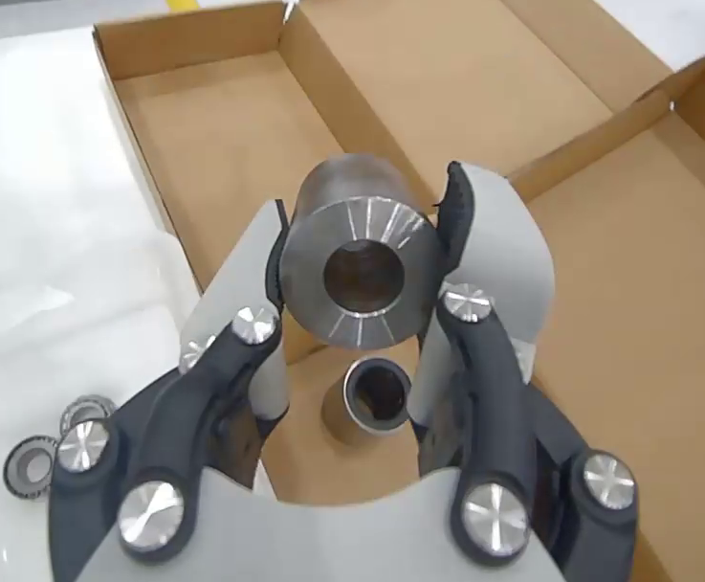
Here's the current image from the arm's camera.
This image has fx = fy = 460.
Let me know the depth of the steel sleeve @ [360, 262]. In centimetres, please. Looks like 10.8 centimetres.
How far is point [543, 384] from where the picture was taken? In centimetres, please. Its depth is about 34.4 centimetres.
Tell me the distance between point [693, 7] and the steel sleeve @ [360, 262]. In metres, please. It's about 3.369 metres.
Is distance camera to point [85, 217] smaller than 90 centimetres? yes
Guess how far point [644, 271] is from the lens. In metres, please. Estimated at 0.329 metres.
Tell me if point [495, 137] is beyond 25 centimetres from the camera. yes
